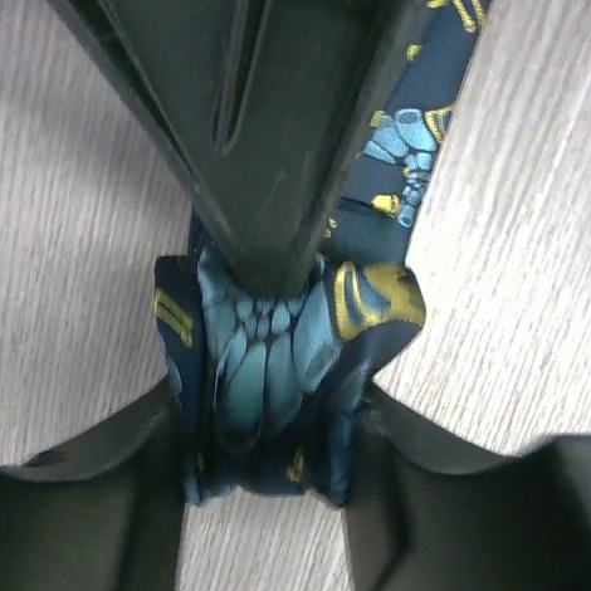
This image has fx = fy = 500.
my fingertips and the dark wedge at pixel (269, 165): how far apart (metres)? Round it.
0.08

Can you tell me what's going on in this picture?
A strip of dark blue fabric with light blue and yellow patterns is bunched up between black gripper parts, above a pale wood-grain surface.

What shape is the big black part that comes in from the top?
It is wedge-shaped, narrowing to a blunt tip as it comes down.

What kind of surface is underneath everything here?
It is a pale greyish surface with a streaky, wood-grain look.

